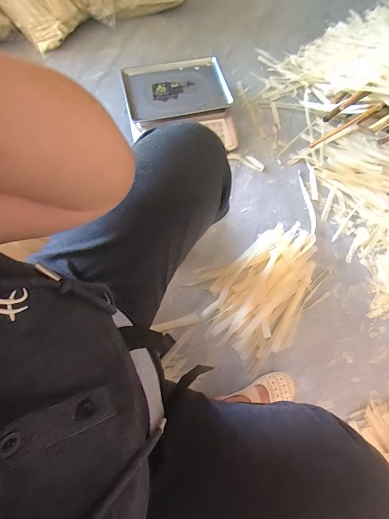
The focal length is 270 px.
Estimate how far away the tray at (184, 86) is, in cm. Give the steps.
Opposite edges: (125, 98), (227, 83)
Physical span ~ 34.8 cm
Span in the image = sqrt((227 - 125)**2 + (98 - 83)**2) = 103 px
Depth = focal length * physical span / span in the image = 270 * 34.8 / 103 = 91.2 cm
